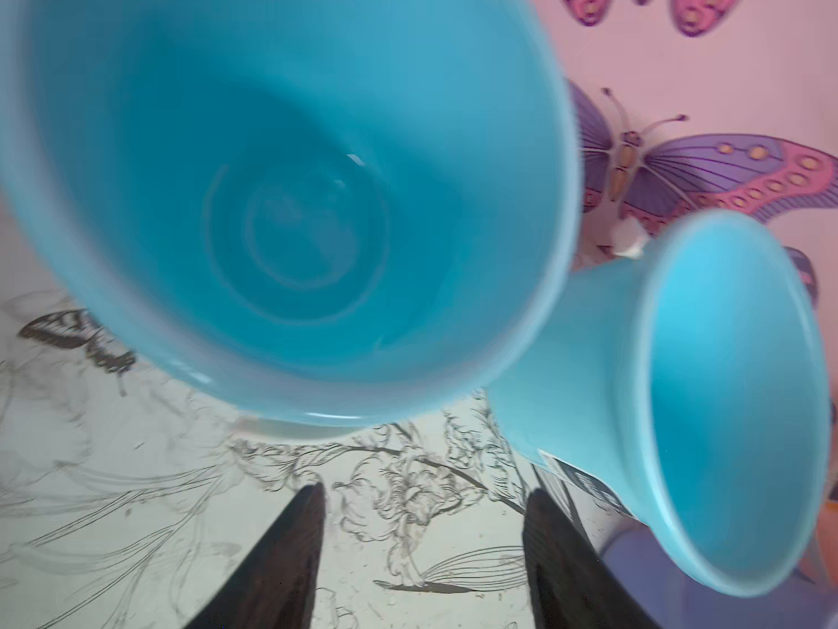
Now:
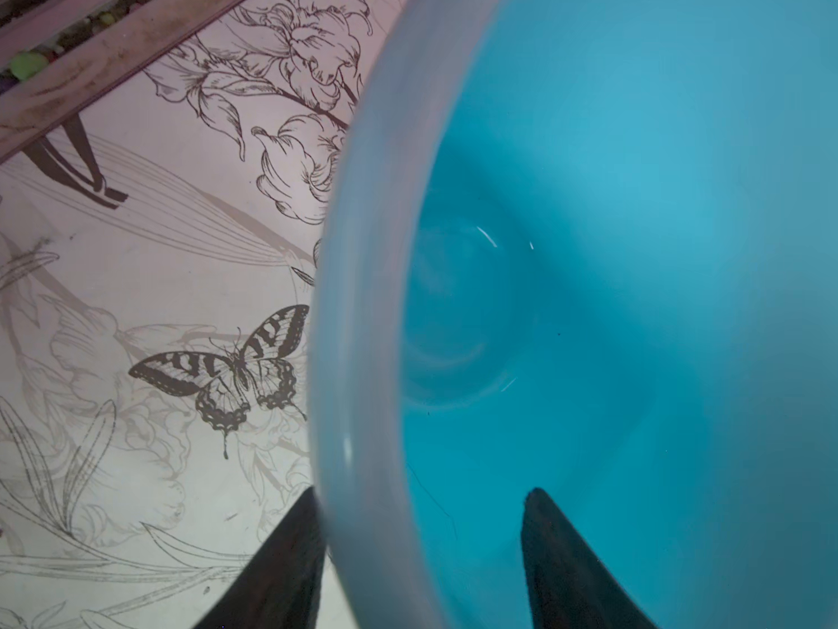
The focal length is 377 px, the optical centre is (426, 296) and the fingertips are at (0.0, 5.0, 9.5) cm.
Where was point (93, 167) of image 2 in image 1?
out of view
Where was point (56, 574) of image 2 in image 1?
out of view
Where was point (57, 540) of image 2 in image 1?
out of view
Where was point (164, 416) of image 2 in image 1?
[58, 367]
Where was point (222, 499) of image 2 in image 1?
[127, 431]
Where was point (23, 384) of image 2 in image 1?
out of view
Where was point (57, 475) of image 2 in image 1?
out of view
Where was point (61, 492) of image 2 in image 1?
out of view
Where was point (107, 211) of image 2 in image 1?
out of view
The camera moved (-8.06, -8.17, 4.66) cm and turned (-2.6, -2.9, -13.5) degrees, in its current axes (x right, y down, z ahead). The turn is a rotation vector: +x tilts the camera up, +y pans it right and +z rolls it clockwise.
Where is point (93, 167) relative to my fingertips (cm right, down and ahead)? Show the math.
Same point in image 1: out of view, so can't triangulate
Depth by eye ≈ 18.4 cm
Right of the camera ≈ -16.2 cm
Down from the camera ≈ -5.9 cm
Offset = (right, down, depth) - fingertips = (-16.2, -5.9, 18.4) - (0.0, 5.0, 9.5) = (-16.2, -10.9, 8.9) cm
If I closed now, would that point be between the fingertips? no
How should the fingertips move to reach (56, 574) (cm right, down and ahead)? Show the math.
Same point in image 1: out of view, so can't triangulate
Depth by eye ≈ 18.4 cm
Right of the camera ≈ -18.1 cm
Down from the camera ≈ 12.8 cm
Offset = (right, down, depth) - fingertips = (-18.1, 12.8, 18.4) - (0.0, 5.0, 9.5) = (-18.1, 7.8, 8.9) cm
If I closed now, would that point be between the fingertips? no
